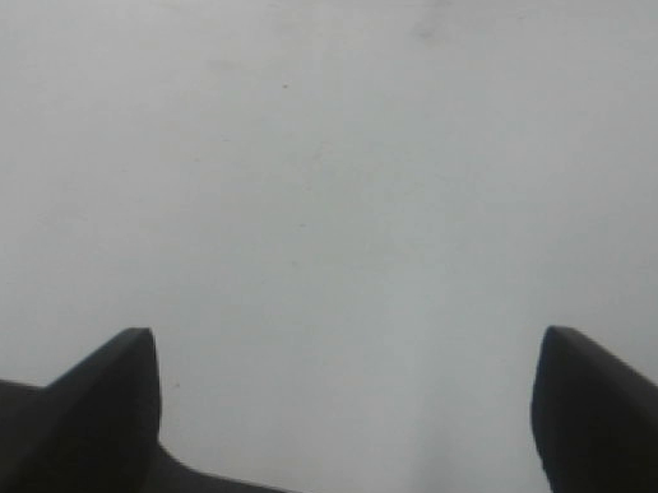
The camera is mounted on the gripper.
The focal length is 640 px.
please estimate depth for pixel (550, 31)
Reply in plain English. From the viewpoint of this photo, pixel (550, 31) is 41.5 cm away.
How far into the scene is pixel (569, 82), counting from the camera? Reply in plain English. In camera coordinates, pixel (569, 82) has a depth of 39.6 cm.
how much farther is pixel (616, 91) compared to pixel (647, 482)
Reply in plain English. Compared with pixel (647, 482), pixel (616, 91) is farther from the lens by 30.7 cm.
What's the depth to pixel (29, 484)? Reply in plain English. The range from the camera to pixel (29, 484) is 7.6 cm.
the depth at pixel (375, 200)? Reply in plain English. Pixel (375, 200) appears at a camera distance of 36.7 cm.
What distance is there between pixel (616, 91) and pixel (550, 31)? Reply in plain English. Pixel (616, 91) and pixel (550, 31) sit about 6.1 cm from each other.
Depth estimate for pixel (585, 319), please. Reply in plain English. In this image, the depth of pixel (585, 319) is roughly 33.0 cm.
